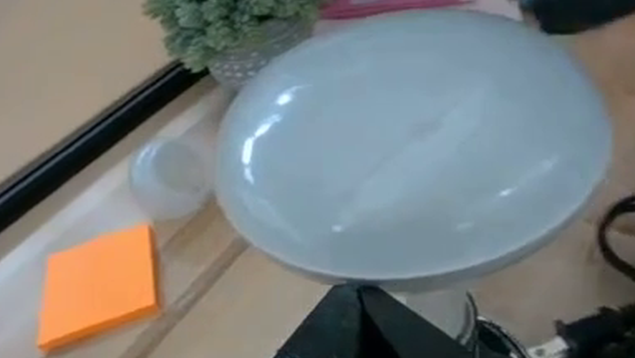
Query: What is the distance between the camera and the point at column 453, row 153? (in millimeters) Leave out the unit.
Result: 120
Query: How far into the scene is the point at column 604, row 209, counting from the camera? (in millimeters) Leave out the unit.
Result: 310
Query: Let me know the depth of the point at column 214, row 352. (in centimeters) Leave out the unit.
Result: 28.6
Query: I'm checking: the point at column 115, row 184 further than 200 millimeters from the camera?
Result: yes
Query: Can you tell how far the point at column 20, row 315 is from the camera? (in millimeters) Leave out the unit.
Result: 333
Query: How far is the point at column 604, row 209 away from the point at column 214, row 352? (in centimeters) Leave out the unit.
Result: 23.3
